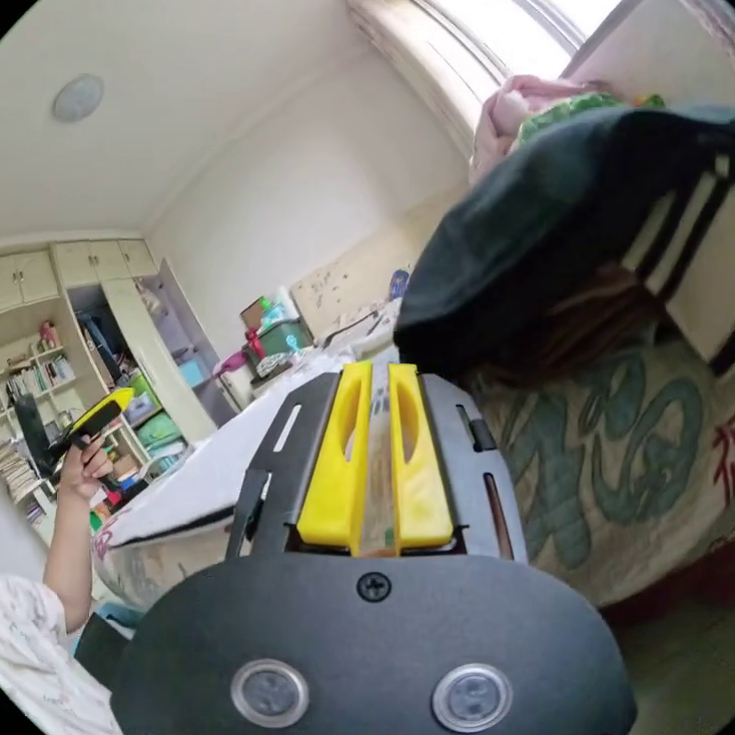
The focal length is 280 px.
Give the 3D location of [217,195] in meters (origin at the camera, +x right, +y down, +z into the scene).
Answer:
(-3.803, -4.311, 5.788)

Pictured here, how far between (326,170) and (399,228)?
213.7 cm

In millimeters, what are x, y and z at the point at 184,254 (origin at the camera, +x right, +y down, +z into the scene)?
(-4922, -3012, 6330)

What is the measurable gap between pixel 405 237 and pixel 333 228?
1.568 meters

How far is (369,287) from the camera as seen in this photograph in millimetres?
5843

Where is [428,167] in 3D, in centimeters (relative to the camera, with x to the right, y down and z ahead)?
(126.5, -428.5, 508.2)

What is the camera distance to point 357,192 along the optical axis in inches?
214.04

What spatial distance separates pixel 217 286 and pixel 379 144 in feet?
16.810

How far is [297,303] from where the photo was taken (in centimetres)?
625.4

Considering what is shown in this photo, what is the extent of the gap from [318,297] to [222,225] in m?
3.205

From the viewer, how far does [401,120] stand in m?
4.804

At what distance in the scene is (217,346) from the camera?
6.851m

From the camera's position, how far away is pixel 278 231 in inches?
232.26

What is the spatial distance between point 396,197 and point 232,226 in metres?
3.956

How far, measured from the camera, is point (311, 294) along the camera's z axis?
6151 mm

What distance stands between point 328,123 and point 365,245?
3.147 metres

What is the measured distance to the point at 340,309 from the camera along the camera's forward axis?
603.8 cm

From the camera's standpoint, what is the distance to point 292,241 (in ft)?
19.459
